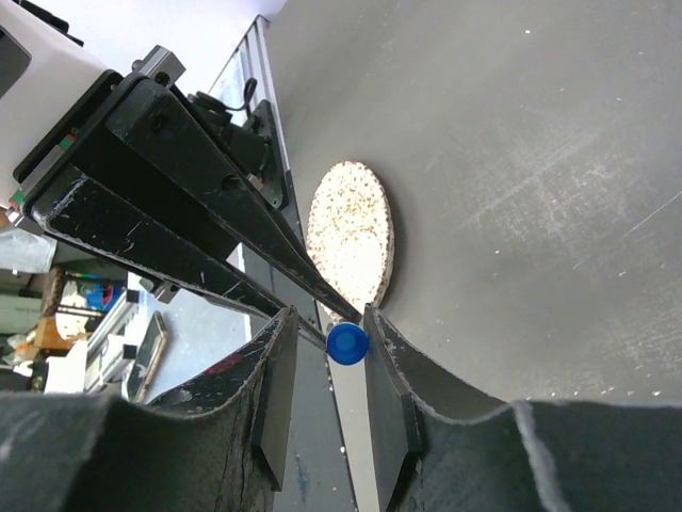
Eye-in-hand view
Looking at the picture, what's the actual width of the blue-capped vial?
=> 1.3 centimetres wide.
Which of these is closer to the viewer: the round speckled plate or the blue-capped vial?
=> Looks like the blue-capped vial.
